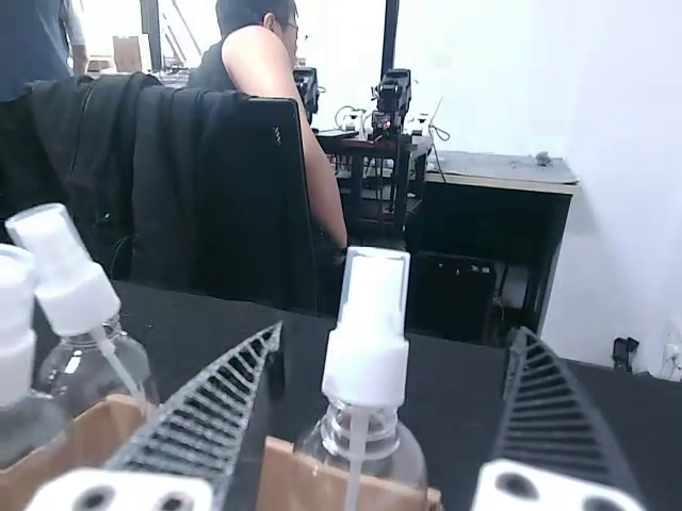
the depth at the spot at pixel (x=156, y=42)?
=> 2413 mm.
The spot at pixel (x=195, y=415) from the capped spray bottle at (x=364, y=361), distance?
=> 46 mm.
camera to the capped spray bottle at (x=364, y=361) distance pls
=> 124 mm.
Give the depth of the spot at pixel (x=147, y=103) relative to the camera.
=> 529 mm.
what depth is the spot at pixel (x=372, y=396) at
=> 124 mm.
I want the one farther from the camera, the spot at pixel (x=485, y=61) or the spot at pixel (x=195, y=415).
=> The spot at pixel (x=485, y=61).
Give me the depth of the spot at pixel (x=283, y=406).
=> 284 mm.
